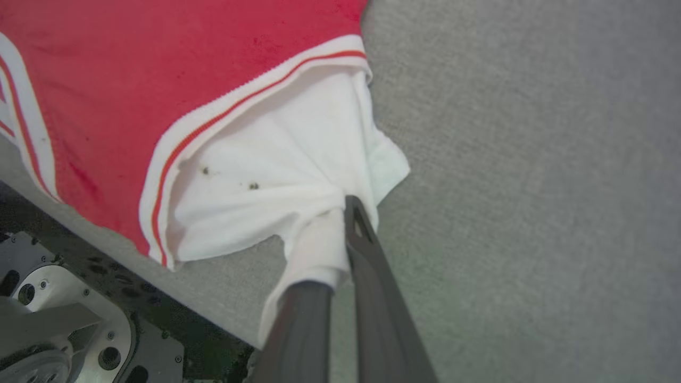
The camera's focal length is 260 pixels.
Of the spot at pixel [152, 77] and the spot at pixel [442, 78], the one in front from the camera's view is the spot at pixel [442, 78].
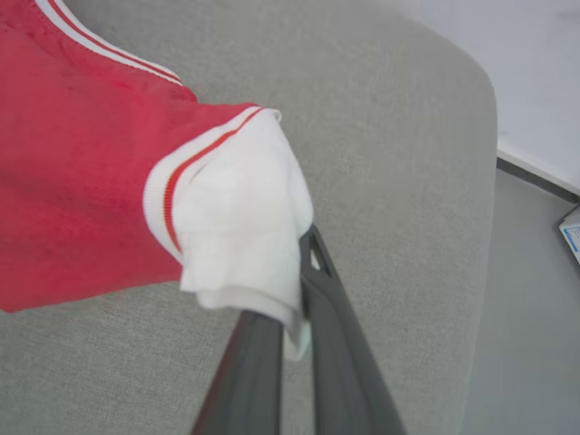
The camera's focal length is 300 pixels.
Of the spot at pixel [106, 235] and the spot at pixel [406, 304], the one in front from the camera's view is the spot at pixel [106, 235].
